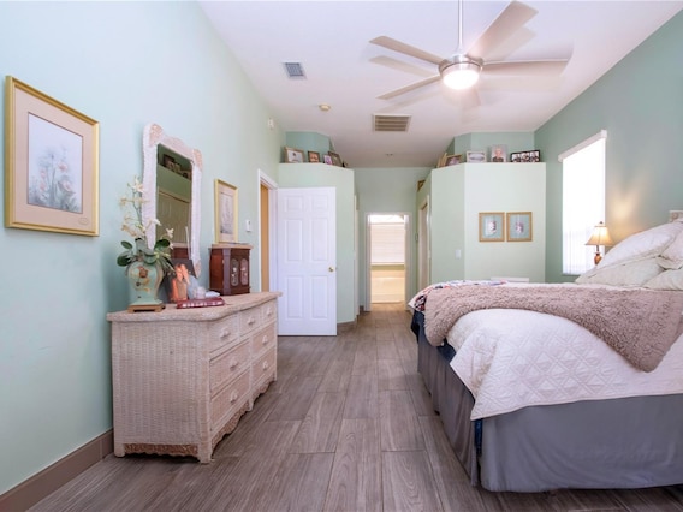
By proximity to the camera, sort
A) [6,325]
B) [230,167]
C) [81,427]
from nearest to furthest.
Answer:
[6,325], [81,427], [230,167]

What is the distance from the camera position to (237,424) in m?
2.19

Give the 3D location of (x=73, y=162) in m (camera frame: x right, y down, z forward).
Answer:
(-1.21, -0.42, 1.57)

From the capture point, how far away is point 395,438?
2026 mm

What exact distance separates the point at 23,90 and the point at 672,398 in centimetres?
287

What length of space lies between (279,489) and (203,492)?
330 mm

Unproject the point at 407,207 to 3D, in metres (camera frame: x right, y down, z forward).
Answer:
(1.38, -1.03, 7.46)

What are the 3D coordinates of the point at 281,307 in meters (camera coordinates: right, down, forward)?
(-0.85, 0.73, 4.99)

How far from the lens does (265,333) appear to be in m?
2.73

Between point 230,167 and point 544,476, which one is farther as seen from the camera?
point 230,167

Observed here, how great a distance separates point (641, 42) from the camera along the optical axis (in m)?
3.19

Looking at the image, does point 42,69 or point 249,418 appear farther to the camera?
point 249,418

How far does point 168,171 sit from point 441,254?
419cm

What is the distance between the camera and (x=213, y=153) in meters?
2.94

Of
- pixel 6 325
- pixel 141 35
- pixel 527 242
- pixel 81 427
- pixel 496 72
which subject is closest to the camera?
pixel 6 325

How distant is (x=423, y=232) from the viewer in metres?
6.82

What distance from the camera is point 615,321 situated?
4.65ft

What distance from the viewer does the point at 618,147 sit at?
3.54 m

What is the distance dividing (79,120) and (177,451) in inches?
65.2

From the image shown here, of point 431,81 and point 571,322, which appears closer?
point 571,322

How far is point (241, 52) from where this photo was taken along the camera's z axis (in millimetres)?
3270

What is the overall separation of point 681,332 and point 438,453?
121cm

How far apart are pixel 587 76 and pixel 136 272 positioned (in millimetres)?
4622
